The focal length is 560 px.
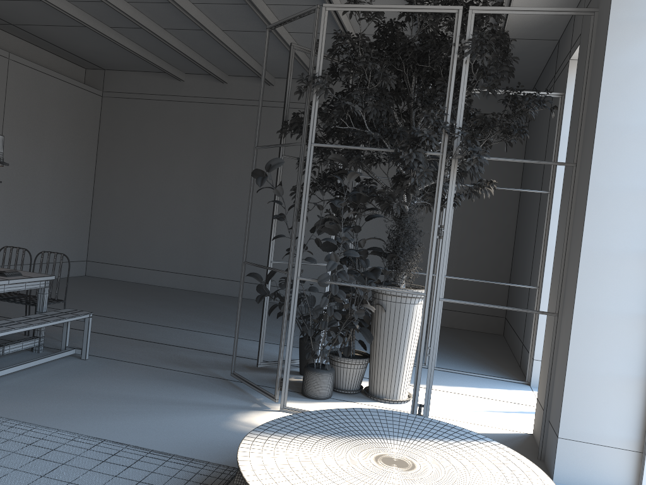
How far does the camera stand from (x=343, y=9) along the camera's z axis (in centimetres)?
458

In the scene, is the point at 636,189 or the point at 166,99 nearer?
the point at 636,189

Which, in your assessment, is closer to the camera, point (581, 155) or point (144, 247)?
point (581, 155)

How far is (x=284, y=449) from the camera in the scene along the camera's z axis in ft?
9.94

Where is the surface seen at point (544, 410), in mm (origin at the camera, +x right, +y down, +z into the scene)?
(1679, 1272, 4248)

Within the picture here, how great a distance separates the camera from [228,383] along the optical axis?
5.35 m

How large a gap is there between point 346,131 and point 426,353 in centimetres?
301

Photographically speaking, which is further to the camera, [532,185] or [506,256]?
[506,256]

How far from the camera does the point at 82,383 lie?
4.88m

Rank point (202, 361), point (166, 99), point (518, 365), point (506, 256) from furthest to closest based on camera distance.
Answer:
point (166, 99)
point (506, 256)
point (518, 365)
point (202, 361)

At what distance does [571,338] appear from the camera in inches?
151

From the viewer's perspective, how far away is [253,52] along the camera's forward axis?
9293 millimetres

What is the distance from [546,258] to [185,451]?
4.58 meters

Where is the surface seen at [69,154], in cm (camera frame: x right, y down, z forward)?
(-494, -171, 1089)

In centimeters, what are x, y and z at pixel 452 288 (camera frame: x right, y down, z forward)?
(234, 84, 1010)

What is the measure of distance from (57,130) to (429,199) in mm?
7886

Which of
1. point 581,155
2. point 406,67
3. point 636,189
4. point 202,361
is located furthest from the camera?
point 202,361

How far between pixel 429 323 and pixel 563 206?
2642 millimetres

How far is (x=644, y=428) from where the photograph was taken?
3746 mm

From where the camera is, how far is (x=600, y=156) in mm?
3795

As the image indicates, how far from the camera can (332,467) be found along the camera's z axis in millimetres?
2868

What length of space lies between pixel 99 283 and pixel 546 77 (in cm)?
872

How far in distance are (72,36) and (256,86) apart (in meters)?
3.31
